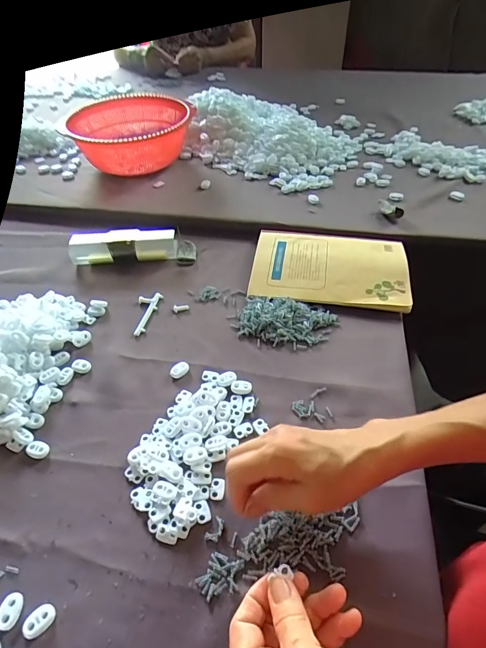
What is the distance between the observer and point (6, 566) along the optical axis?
319mm

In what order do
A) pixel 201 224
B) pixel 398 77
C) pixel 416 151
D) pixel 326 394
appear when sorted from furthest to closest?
pixel 398 77 > pixel 416 151 > pixel 201 224 > pixel 326 394

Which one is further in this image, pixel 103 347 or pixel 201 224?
pixel 201 224

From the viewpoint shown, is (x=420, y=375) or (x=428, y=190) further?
(x=420, y=375)

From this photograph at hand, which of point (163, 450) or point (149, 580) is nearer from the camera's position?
point (149, 580)

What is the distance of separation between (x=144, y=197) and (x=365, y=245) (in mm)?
396

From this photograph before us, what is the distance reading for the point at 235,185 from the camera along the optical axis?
0.735 meters

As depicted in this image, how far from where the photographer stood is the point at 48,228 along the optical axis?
671mm

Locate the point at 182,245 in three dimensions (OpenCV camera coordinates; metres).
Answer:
(-0.093, -0.122, 0.610)

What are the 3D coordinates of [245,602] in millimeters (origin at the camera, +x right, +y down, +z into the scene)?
(2, 181, 256)

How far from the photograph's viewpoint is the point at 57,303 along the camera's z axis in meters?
0.528

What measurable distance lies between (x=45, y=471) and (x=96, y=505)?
6.5 cm

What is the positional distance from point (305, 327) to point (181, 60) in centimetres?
117.8

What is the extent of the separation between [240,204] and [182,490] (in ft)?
1.554

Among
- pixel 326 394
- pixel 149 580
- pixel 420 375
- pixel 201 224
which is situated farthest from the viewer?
pixel 420 375

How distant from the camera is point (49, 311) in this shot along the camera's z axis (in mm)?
503

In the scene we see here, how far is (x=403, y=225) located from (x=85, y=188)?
0.567 metres

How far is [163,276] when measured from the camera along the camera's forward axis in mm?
573

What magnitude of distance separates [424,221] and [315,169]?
0.245 m

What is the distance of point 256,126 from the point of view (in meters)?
0.823

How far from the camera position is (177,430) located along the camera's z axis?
15.40 inches

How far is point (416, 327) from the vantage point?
693 mm

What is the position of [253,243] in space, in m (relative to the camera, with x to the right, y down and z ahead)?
(0.016, -0.125, 0.613)
